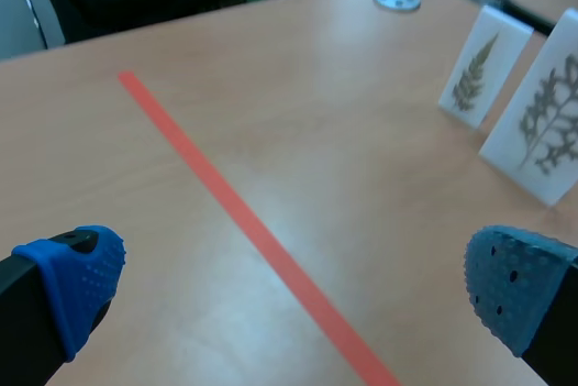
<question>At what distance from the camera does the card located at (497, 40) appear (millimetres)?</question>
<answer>The card located at (497, 40) sits about 428 millimetres away.</answer>
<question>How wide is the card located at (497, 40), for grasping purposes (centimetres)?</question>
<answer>Maybe 5.2 centimetres.</answer>
